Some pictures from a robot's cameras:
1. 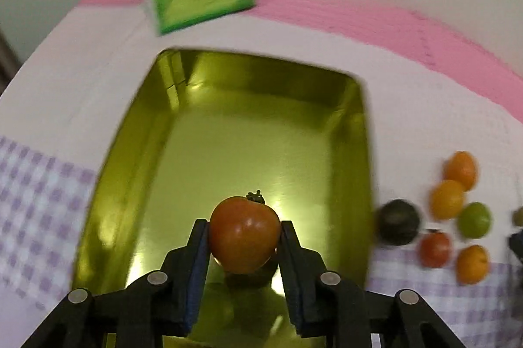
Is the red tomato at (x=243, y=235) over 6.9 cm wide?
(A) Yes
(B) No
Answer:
B
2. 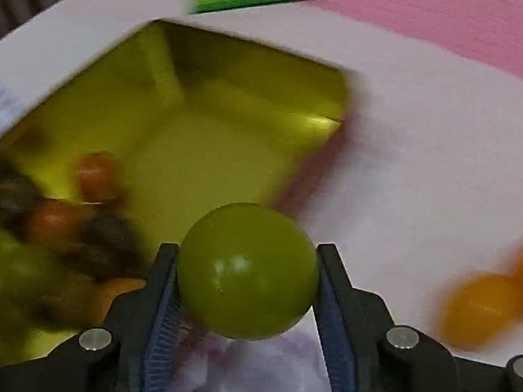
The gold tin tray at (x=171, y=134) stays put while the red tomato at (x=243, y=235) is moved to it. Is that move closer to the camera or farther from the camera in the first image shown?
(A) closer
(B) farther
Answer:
B
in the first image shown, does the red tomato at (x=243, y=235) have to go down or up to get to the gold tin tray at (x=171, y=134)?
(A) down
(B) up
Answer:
B
